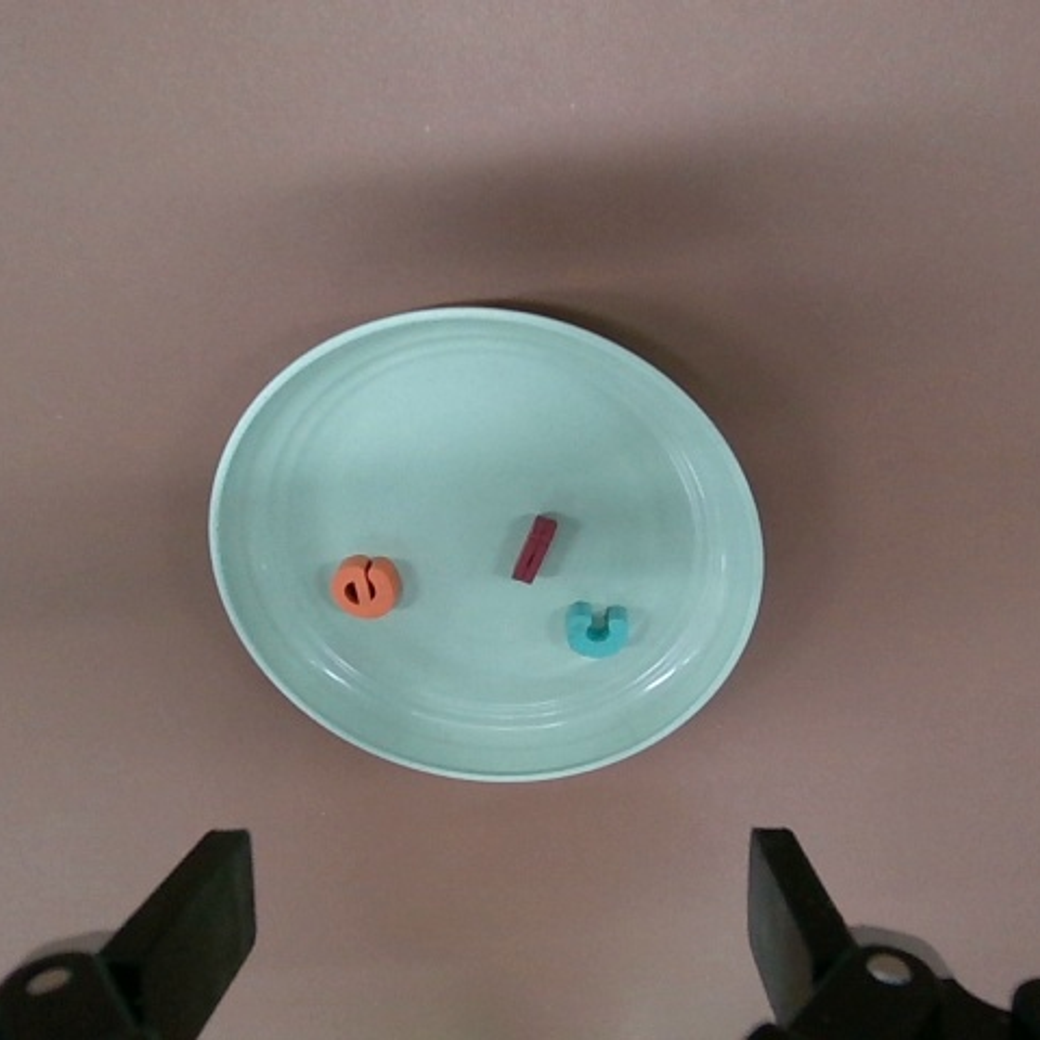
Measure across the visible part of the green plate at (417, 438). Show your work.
Real span ≈ 19.4 cm
Edges: (211, 543), (761, 543)
Span in the image = 761 − 211 = 550 px
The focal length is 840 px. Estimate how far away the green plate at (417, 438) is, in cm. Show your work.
Depth = focal length × real span ÷ span in the image = 840 × 19.4 ÷ 550 = 29.6 cm
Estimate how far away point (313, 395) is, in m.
0.282
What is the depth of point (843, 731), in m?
0.364
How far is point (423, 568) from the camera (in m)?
0.326
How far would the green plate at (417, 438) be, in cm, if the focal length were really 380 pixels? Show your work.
Depth = focal length × real span ÷ span in the image = 380 × 19.4 ÷ 550 = 13.4 cm
